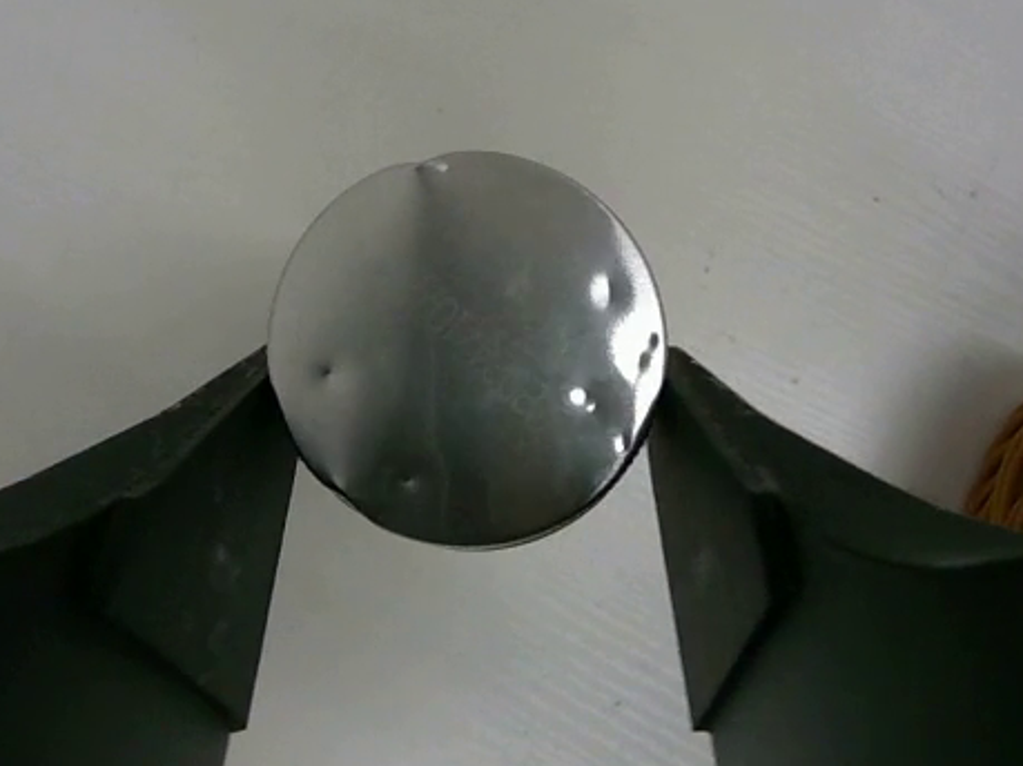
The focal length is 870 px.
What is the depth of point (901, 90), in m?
0.296
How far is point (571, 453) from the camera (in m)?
0.124
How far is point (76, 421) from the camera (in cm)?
26.3
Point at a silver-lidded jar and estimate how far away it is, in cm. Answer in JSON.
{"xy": [469, 323], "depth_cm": 12.7}
